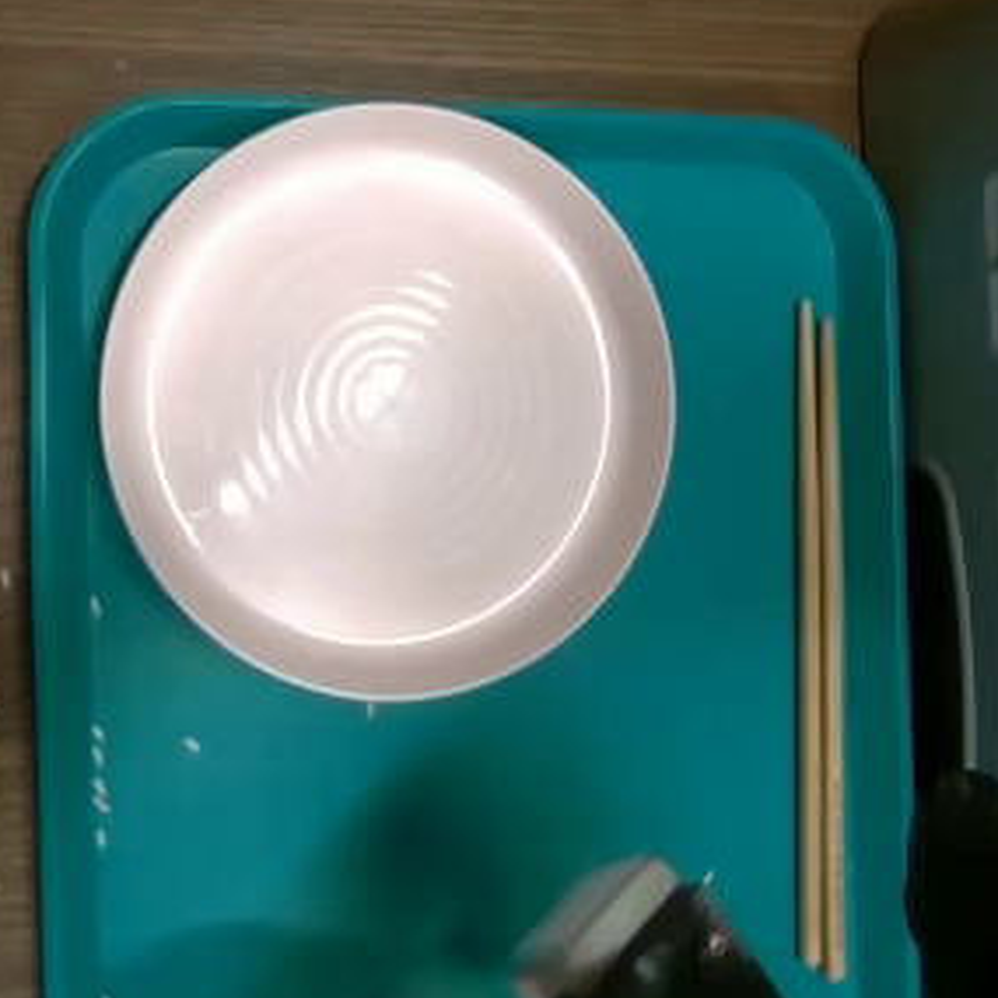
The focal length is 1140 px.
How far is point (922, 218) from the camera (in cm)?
40.9
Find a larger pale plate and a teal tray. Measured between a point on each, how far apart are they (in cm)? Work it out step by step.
Larger pale plate: pixel (386, 351), depth ≈ 37.6 cm
Teal tray: pixel (309, 880), depth ≈ 36.8 cm
Difference across the image ≈ 17.3 cm
Depth difference = 37.6 − 36.8 = 0.8 cm
Total distance = √(difference across the image² + depth difference²) = √(17.3² + 0.8²) = 17.3 cm
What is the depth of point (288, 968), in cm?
36.5
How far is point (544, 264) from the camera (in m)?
0.380
